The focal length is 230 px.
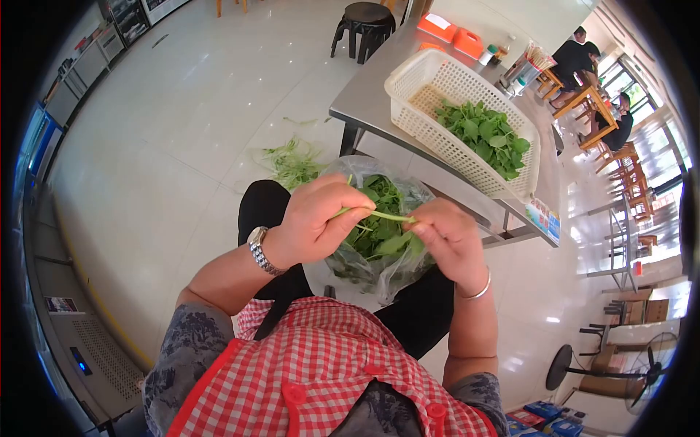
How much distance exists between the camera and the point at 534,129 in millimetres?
420

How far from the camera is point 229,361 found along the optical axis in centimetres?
15.7

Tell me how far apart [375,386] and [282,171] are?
92.6 cm

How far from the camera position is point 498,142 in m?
0.43

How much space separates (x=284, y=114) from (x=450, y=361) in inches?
50.56

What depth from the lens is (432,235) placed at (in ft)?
0.78

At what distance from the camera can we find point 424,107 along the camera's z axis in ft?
1.64

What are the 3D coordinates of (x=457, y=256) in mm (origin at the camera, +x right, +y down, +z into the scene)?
(115, 35, 233)

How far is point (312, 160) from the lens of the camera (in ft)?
3.34

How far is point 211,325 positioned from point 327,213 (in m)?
0.19

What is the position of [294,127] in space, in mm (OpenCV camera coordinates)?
(-318, -507, 1065)

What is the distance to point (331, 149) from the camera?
3.566 ft

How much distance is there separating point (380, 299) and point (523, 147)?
52.6cm

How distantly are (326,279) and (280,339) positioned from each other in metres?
0.66

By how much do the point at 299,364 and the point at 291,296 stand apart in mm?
269

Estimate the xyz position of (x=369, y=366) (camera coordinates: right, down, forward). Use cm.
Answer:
(1.7, 17.6, 23.7)

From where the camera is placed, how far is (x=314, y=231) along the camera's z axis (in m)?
0.21

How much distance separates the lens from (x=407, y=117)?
40.8cm
